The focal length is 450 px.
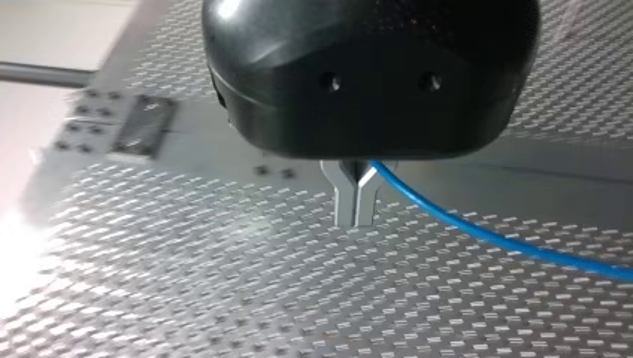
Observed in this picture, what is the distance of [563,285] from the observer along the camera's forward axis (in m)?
0.432

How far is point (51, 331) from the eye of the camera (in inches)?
16.14

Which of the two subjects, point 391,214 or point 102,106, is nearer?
point 391,214

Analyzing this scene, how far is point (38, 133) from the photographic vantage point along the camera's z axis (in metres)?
0.571

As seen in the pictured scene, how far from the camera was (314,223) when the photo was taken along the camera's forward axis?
18.63 inches

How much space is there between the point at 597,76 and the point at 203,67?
525 millimetres

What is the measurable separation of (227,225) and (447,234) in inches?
8.92

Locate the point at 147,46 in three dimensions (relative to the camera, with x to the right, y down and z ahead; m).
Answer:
(-0.246, -0.206, 0.642)

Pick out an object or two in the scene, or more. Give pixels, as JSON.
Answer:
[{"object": "blue cable", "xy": [493, 236]}]

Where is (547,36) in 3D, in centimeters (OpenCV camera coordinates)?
(32.2, -22.4, 65.1)

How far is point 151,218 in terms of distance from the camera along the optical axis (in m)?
0.478

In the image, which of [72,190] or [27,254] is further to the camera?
[72,190]

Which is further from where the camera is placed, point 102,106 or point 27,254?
point 102,106

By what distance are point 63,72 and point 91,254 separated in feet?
1.117

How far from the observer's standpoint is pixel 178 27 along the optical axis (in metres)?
0.668

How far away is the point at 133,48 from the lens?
639 mm

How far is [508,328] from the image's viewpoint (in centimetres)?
40.7

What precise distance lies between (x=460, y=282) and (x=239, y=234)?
0.223 metres
